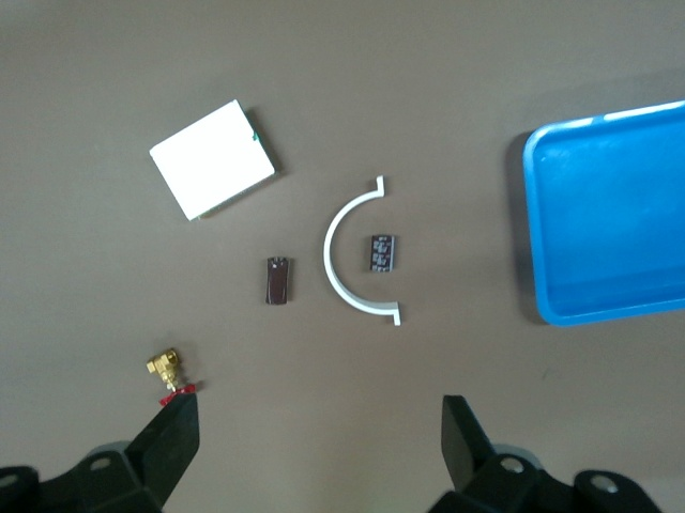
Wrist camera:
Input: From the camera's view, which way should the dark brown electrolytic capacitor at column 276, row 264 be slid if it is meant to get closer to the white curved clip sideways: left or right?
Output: right
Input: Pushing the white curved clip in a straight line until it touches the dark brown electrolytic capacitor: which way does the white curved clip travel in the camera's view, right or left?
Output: left
